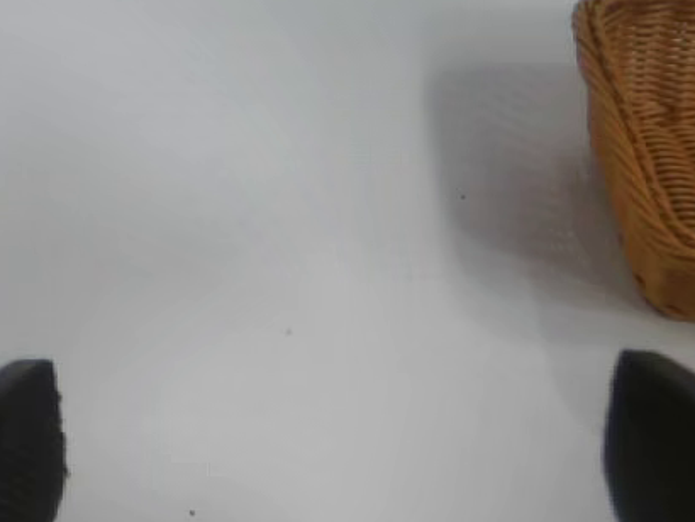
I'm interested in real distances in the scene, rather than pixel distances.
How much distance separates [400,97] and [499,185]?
0.087 meters

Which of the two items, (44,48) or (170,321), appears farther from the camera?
(44,48)

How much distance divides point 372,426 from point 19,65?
0.315 metres

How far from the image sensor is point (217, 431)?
0.393 metres

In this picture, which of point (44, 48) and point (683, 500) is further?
point (44, 48)

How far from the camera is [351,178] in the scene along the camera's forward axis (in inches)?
19.19

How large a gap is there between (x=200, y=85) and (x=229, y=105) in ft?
0.082

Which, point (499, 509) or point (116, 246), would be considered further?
point (116, 246)

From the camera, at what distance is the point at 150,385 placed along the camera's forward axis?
0.405m

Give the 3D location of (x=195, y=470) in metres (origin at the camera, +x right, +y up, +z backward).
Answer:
(-0.065, -0.090, -0.381)

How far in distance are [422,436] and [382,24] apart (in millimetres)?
291

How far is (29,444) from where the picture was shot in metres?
0.112

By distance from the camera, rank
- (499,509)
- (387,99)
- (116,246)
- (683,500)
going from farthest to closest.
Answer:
(387,99) > (116,246) > (499,509) > (683,500)

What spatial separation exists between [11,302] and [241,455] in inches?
5.52

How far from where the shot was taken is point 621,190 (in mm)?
416

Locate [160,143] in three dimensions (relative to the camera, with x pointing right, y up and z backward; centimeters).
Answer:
(-10.7, 6.7, -49.6)

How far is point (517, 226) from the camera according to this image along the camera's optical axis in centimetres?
47.3

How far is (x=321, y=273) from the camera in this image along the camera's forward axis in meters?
0.448

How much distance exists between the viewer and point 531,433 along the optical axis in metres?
0.400

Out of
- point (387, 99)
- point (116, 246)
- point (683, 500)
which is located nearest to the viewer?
point (683, 500)

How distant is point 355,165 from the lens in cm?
49.4

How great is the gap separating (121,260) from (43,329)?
0.052m

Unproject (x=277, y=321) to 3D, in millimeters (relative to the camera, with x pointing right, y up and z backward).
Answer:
(-34, -29, -429)
